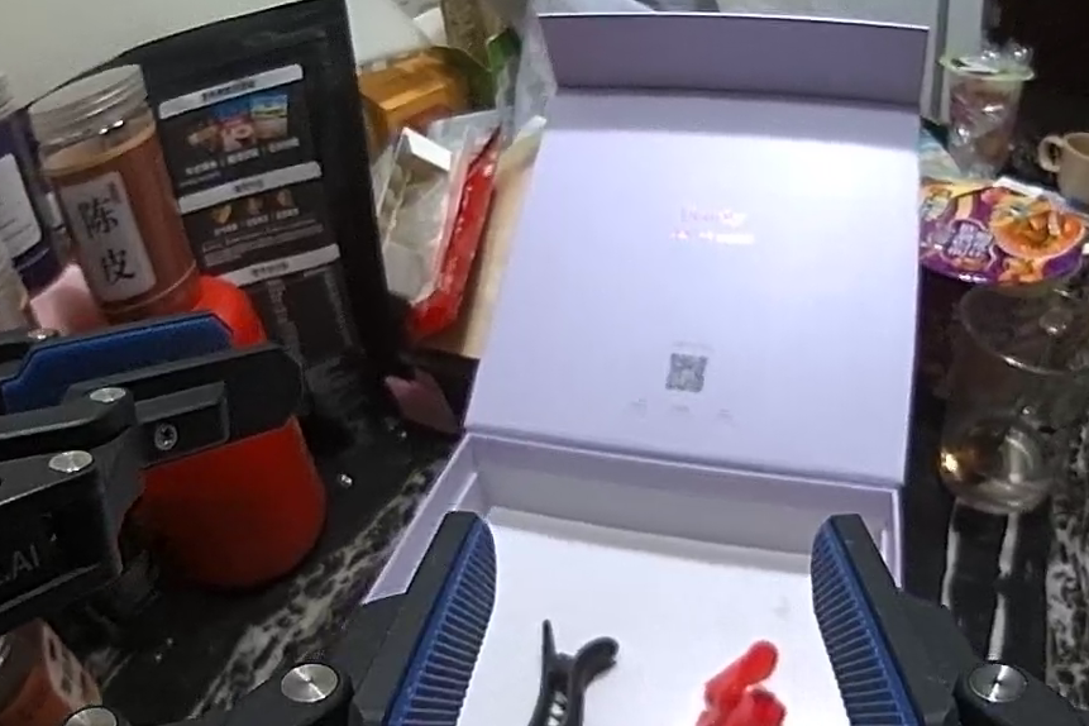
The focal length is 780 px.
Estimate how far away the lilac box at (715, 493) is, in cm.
38.7
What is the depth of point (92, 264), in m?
0.287
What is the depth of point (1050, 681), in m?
0.308
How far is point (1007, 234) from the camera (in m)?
0.452
